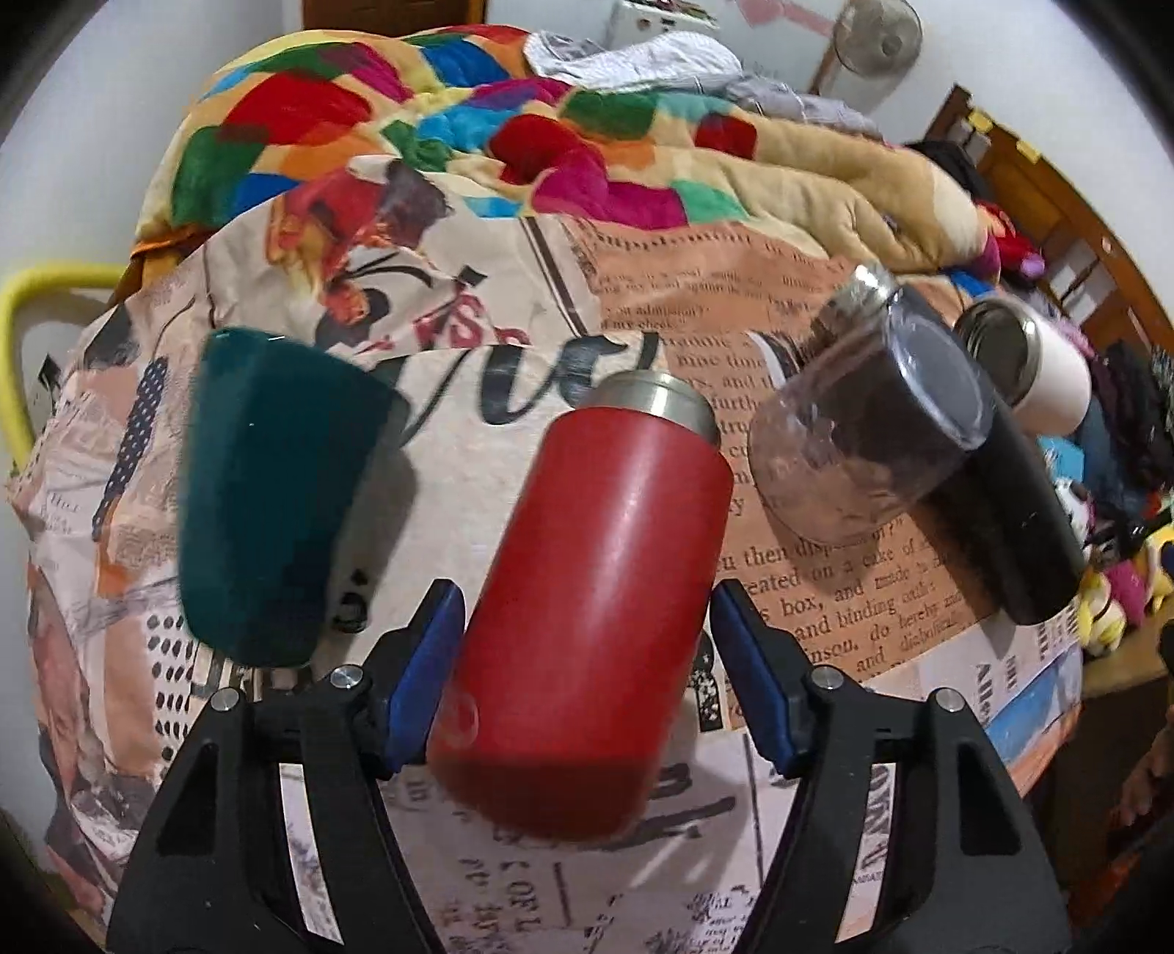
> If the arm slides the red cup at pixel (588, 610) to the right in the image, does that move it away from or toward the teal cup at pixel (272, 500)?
Away from.
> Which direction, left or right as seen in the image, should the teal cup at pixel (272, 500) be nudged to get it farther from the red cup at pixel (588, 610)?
Left.
